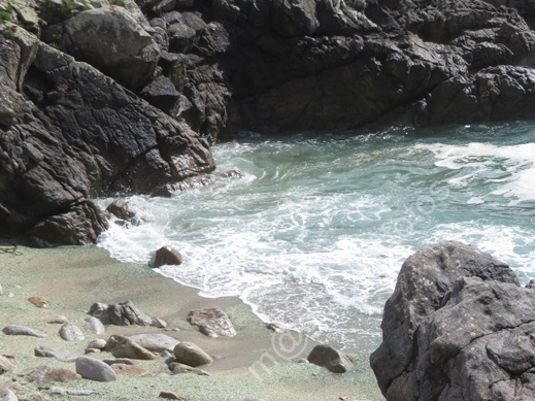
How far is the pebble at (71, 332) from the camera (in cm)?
808.6
